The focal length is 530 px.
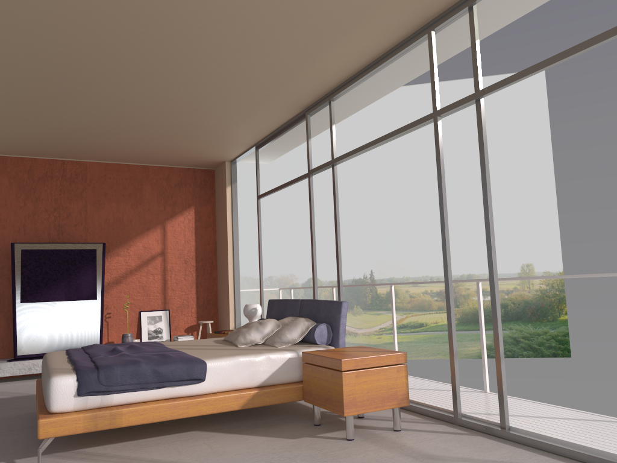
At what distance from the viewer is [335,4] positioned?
3.98 m

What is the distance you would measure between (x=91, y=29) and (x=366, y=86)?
2735 mm

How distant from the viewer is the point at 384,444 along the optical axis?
11.8 ft

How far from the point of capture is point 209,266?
889 cm

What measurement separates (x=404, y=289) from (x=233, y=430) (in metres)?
20.9

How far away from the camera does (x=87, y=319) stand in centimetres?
753

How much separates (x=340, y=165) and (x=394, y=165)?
2.57 meters

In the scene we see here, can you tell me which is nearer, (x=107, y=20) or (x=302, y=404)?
(x=107, y=20)

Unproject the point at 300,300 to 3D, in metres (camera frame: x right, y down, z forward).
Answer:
(-0.08, 0.70, 5.45)

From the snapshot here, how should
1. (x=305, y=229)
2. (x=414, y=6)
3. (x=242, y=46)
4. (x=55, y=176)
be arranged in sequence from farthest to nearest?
(x=305, y=229) → (x=55, y=176) → (x=242, y=46) → (x=414, y=6)

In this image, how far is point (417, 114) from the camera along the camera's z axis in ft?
82.1

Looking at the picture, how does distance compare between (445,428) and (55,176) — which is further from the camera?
(55,176)

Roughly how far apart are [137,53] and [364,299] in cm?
2105

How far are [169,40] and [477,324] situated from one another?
21.7m

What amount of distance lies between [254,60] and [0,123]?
138 inches

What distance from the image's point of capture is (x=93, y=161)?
8246mm

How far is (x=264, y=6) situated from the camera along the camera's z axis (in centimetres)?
396

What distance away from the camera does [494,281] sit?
373 centimetres

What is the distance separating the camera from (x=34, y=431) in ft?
14.3

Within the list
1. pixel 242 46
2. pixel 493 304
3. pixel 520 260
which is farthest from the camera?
pixel 520 260

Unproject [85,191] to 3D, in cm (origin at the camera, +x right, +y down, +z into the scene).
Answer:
(-339, -61, 814)

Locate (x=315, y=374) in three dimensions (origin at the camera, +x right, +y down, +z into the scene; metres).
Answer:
(0.05, 1.08, 4.06)

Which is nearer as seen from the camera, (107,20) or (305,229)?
(107,20)
